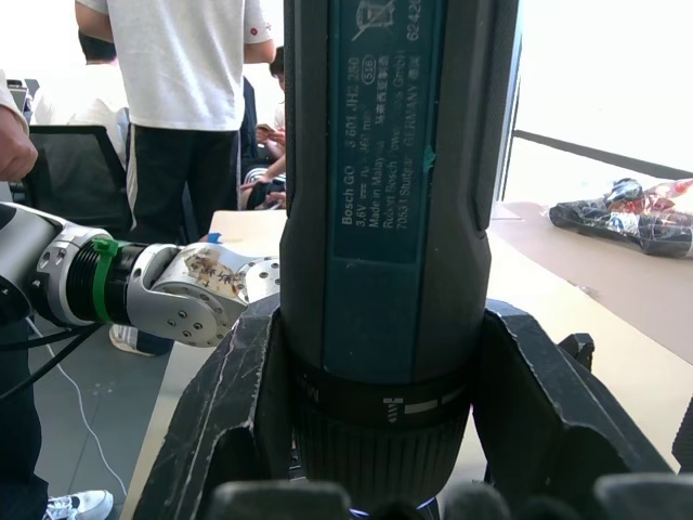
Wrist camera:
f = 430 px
**What's the distance between pixel (475, 257) and pixel (402, 70), in metres? Number only.**
0.029

**Give the depth of pixel (496, 154) relative to the camera. [metres] Number only.**
0.064

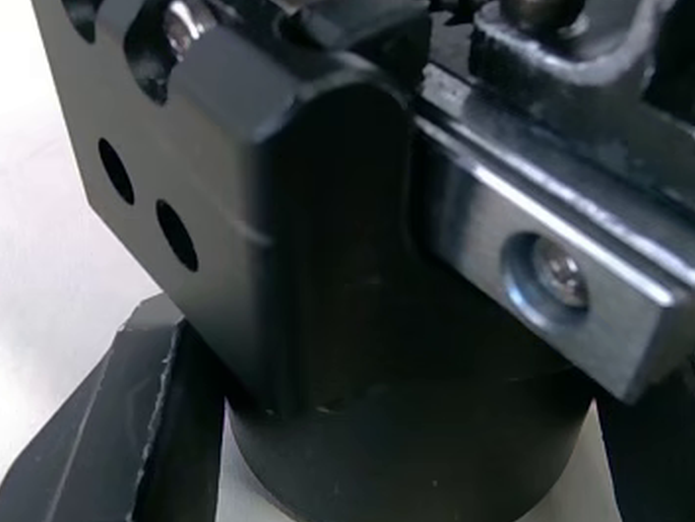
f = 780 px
**What's the distance between pixel (113, 190) and pixel (333, 381), in metres? Number only.**
0.025

**Give the depth of pixel (469, 369) relative to the camera. [metres] Number only.**
0.065

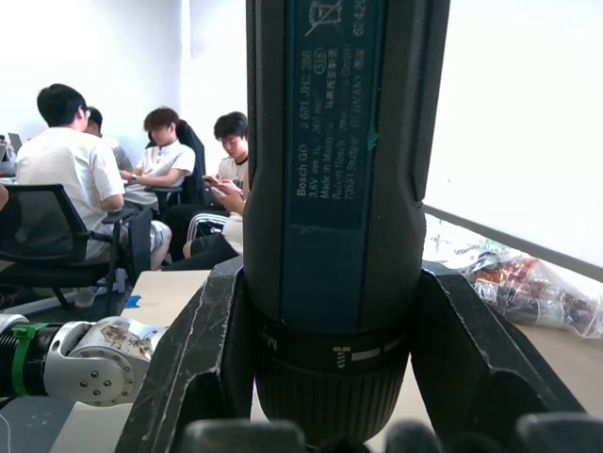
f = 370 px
**What's the distance between pixel (544, 284) and pixel (177, 330), in metres? Number only.**
0.641

**Give the depth of pixel (177, 330) relative to the camera. [metres] Number only.**
0.064

